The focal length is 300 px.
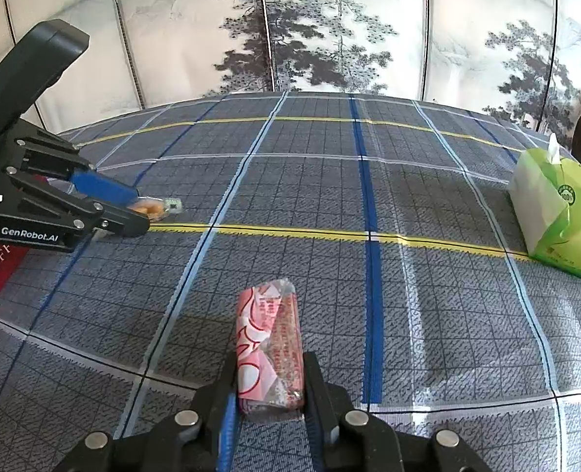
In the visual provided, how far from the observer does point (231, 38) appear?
0.758 metres

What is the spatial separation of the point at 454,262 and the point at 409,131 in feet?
0.701

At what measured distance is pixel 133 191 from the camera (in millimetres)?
207

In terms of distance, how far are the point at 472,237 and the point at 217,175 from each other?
207 mm

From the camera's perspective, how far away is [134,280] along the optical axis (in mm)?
165

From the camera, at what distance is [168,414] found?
0.104 meters

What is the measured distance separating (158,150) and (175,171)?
0.241 ft

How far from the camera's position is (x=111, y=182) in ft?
0.626

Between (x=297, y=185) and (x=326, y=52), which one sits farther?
(x=326, y=52)

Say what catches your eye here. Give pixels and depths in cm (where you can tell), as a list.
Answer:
- painted folding screen [324, 16]
- green tissue pack [579, 222]
- packet [156, 207]: 20.3 cm

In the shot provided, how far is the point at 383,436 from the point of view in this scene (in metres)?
0.062

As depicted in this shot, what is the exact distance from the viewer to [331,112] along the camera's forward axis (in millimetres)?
368

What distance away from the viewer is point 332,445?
0.205ft

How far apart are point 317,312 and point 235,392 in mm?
68

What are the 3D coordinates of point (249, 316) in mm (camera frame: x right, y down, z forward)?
(-14, 28, 102)

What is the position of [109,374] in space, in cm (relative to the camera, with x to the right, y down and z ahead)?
(-9.0, 6.6, 11.8)

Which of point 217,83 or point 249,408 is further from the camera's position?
point 217,83

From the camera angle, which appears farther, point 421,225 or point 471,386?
point 421,225
